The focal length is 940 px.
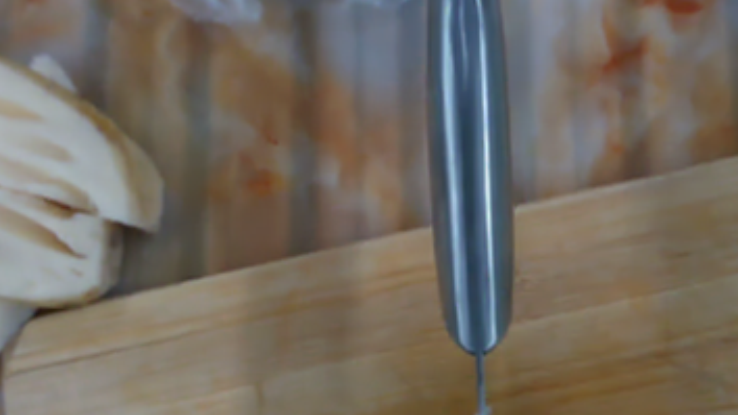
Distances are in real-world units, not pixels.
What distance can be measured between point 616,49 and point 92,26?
0.200 meters

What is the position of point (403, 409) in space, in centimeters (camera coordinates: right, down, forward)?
(1.1, 6.5, 30.7)

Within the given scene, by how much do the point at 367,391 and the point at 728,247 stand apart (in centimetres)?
12.7

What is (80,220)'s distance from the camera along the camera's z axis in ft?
1.082

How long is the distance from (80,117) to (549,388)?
0.594 feet

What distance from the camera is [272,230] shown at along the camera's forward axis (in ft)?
1.143

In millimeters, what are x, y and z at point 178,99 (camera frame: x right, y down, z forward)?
(-71, -41, 367)

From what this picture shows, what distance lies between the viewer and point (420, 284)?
12.33 inches

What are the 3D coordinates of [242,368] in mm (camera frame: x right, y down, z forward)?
(-41, 53, 320)

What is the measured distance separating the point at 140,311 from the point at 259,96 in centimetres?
8.9

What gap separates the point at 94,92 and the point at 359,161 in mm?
107

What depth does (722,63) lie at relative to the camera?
325 mm

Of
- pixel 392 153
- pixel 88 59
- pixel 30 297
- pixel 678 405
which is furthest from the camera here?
pixel 88 59

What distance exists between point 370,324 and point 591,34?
13.2cm

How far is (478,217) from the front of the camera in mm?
166

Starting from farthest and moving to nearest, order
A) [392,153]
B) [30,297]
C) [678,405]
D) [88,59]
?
[88,59]
[392,153]
[30,297]
[678,405]

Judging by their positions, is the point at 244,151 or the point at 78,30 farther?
the point at 78,30

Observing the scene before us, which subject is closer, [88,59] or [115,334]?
[115,334]

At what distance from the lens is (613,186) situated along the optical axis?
307mm

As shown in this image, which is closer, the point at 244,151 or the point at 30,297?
the point at 30,297

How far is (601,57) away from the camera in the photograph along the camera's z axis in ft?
1.099

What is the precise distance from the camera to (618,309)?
0.298 m

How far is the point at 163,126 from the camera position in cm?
36.6
